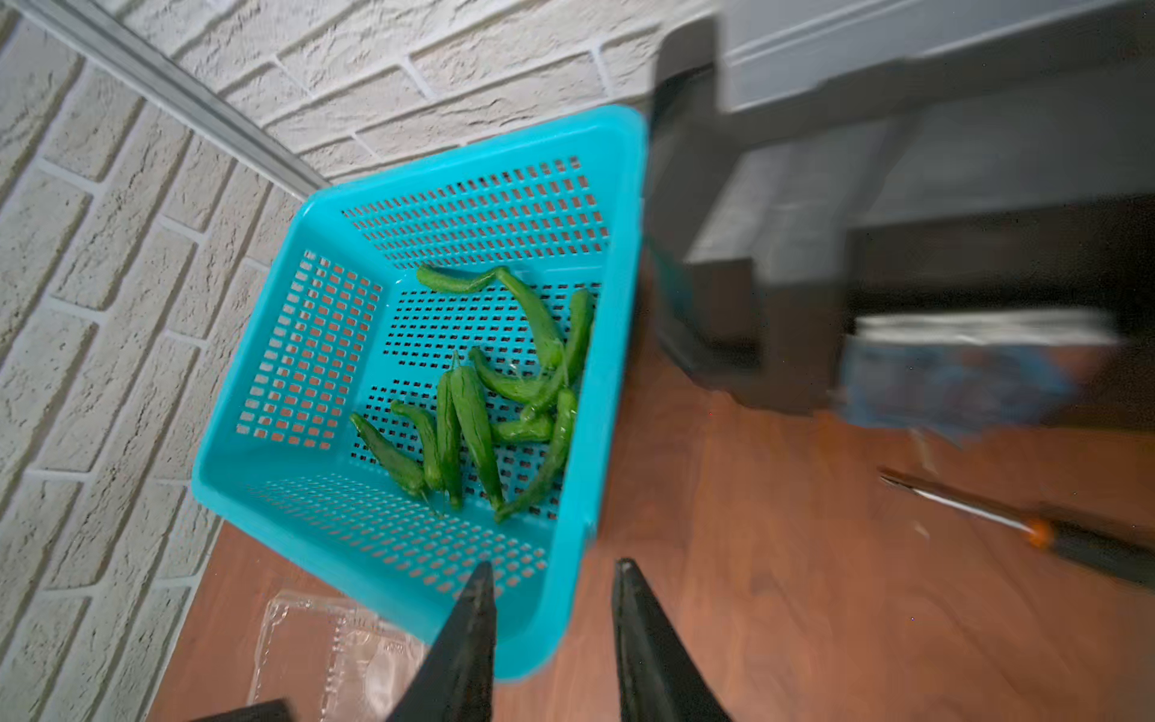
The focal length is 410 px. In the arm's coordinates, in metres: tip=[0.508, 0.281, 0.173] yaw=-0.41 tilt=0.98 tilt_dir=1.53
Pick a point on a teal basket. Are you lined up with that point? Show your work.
Teal basket: at (599, 437)
Where the gripper would land if lowered vertically: (702, 569)
Gap right in the image: about -0.017 m
Gap up in the image: about 0.049 m
Image right, in the arm's axes = (cos(yaw), sin(yaw)) = (cos(-0.41), sin(-0.41)) = (0.917, -0.399)
Image up, in the arm's axes = (-sin(yaw), cos(yaw)) = (0.399, 0.917)
Move = gap right * image right + gap up * image up = -0.017 * (0.917, -0.399) + 0.049 * (0.399, 0.917) = (0.004, 0.052) m
Target = tip + move = (0.508, 0.281) + (0.004, 0.052) = (0.512, 0.333) m
Length of the move = sqrt(0.004^2 + 0.052^2) = 0.052 m
Lined up (within 0.02 m)? 0.052 >= 0.02, so no
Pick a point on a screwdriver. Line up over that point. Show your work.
Screwdriver: at (1032, 532)
Where the gripper would land if lowered vertically: (702, 569)
Gap right in the image: about 0.136 m
Gap up in the image: about 0.016 m
Image right, in the arm's axes = (cos(yaw), sin(yaw)) = (cos(-0.41), sin(-0.41)) = (0.917, -0.399)
Image up, in the arm's axes = (-sin(yaw), cos(yaw)) = (0.399, 0.917)
Move = gap right * image right + gap up * image up = 0.136 * (0.917, -0.399) + 0.016 * (0.399, 0.917) = (0.131, -0.040) m
Target = tip + move = (0.508, 0.281) + (0.131, -0.040) = (0.639, 0.241) m
Length of the move = sqrt(0.131^2 + (-0.040)^2) = 0.137 m
Lined up to begin with (within 0.02 m)? 0.137 >= 0.02, so no
